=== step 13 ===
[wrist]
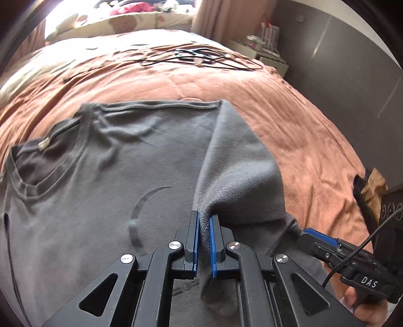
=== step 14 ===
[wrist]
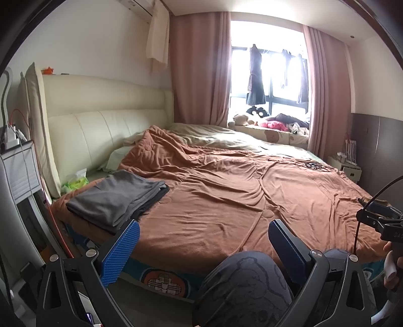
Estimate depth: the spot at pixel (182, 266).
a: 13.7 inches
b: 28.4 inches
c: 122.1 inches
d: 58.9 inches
a: 13.7 inches
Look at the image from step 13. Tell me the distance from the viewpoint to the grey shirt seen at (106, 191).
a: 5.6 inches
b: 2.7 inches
a: 5.6 inches
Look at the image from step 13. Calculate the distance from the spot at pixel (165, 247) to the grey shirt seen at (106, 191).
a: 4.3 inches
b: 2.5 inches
a: 4.3 inches
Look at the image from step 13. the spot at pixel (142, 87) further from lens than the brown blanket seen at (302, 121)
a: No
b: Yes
a: No
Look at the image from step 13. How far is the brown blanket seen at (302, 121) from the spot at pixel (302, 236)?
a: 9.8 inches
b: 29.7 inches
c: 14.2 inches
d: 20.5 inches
a: 9.8 inches
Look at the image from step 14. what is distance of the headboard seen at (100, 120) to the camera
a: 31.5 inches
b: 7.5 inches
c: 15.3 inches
a: 31.5 inches
